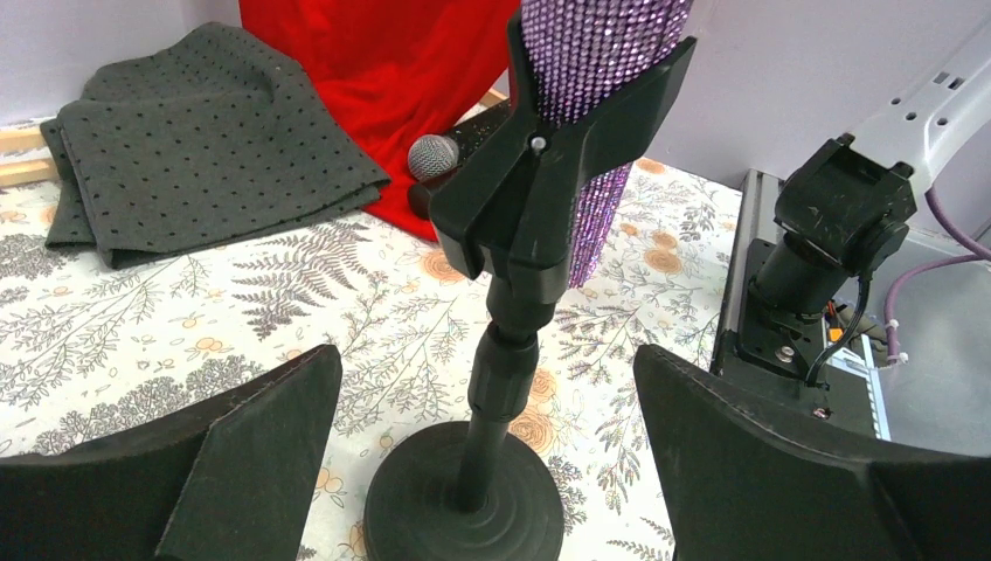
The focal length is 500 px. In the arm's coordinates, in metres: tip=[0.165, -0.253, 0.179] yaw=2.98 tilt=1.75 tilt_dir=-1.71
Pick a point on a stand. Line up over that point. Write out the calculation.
Stand: pixel (463, 503)
Where the gripper would land: (490, 349)
Gap right in the picture ≈ 0.007 m (measured parallel to the ground, though from here the point appears left of the landing spot)
Gap up in the picture ≈ 0.025 m (measured parallel to the ground, though from here the point appears below the landing spot)
Picture right, in the arm's axes = (cos(yaw), sin(yaw)) = (cos(2.98), sin(2.98)) = (-0.987, 0.161)
Picture up, in the arm's axes = (-sin(yaw), cos(yaw)) = (-0.161, -0.987)
Move = gap right × picture right + gap up × picture up = 0.007 × (-0.987, 0.161) + 0.025 × (-0.161, -0.987) = (-0.011, -0.024) m
Goal = tip + move = (0.165, -0.253) + (-0.011, -0.024) = (0.154, -0.277) m
Distance to move = √((-0.011)² + (-0.024)²) = 0.026 m
Already lined up (within 0.02 m)? 0.026 ≥ 0.02, so no
